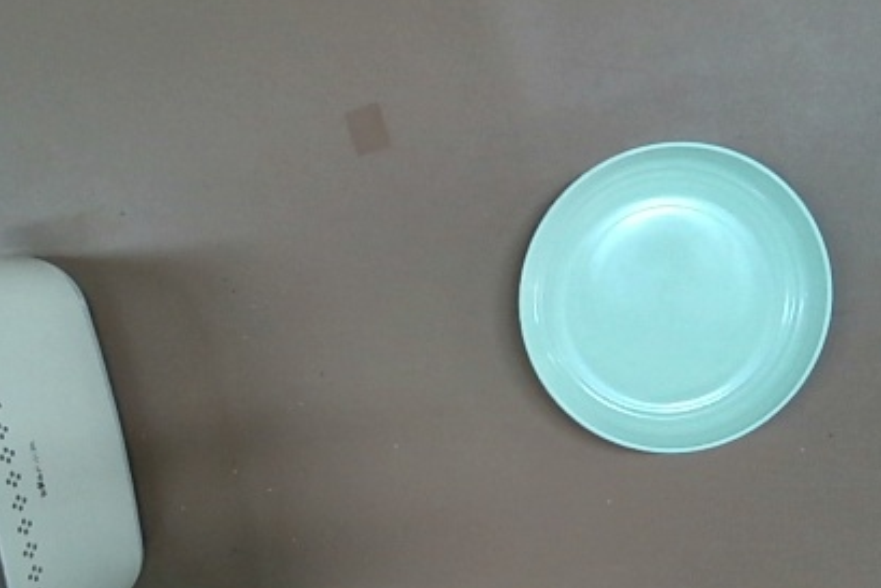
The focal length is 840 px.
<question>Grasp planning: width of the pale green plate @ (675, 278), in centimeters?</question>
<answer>Close to 19.8 cm.</answer>
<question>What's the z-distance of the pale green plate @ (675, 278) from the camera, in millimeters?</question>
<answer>Approximately 547 mm.</answer>
